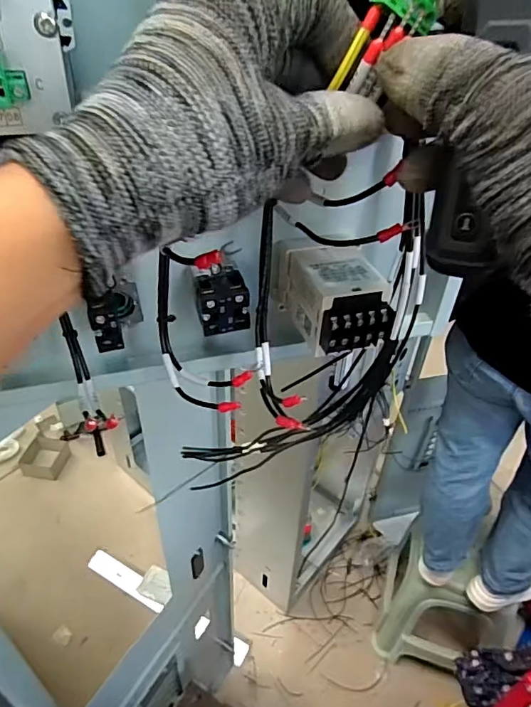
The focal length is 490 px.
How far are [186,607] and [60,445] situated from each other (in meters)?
1.327

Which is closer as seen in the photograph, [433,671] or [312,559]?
[433,671]

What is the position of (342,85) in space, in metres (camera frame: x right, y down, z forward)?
(0.030, -0.107, 0.194)

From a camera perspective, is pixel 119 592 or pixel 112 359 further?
pixel 119 592

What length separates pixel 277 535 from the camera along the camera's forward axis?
5.293 feet

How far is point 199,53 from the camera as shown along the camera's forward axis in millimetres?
141

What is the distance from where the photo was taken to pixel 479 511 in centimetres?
113.8

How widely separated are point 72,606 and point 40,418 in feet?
2.892

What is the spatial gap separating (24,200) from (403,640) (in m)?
1.716

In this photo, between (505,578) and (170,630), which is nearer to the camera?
(170,630)

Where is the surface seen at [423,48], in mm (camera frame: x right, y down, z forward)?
(53, -103, 164)

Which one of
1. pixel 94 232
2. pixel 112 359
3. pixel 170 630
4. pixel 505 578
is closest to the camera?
pixel 94 232

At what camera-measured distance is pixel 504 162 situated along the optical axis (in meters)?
0.147

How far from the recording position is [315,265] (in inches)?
12.14

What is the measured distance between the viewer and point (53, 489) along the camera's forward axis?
6.546 ft

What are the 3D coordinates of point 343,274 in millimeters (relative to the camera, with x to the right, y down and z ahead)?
(48, -49, 302)

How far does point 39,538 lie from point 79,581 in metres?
0.230

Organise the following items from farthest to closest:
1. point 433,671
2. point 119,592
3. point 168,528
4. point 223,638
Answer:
point 119,592 > point 433,671 > point 223,638 > point 168,528

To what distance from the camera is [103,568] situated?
1741mm

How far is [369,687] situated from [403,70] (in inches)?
69.56

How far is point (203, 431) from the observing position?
0.876 meters

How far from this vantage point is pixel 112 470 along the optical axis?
2.117m
